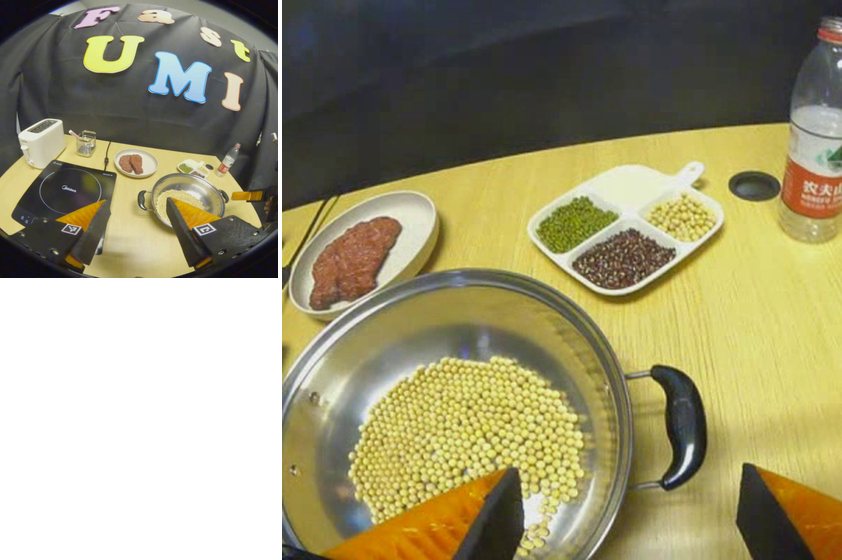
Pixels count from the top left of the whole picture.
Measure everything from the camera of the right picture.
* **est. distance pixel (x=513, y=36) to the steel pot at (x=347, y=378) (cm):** 47.4
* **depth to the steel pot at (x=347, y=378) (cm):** 33.7
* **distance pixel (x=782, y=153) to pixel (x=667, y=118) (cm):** 16.6
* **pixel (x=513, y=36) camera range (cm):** 49.1
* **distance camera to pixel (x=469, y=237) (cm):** 49.7
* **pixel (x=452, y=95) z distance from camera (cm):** 55.8
